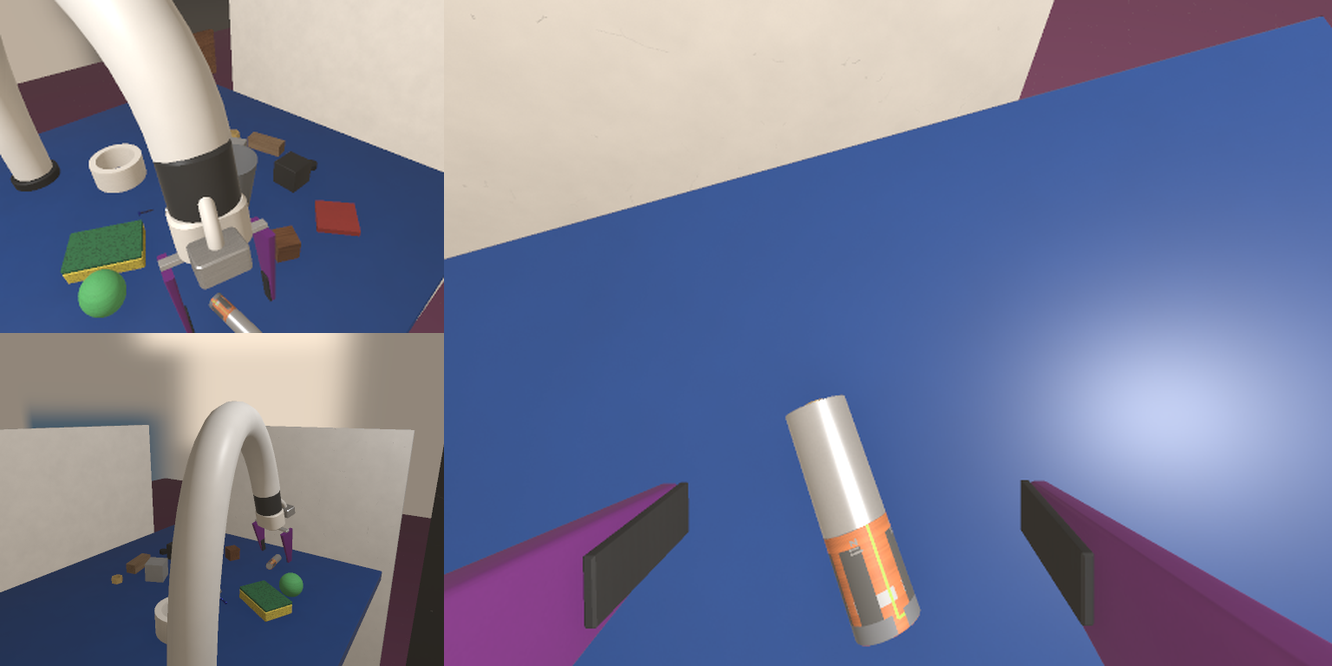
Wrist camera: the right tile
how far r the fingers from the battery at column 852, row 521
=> 0.011 meters.
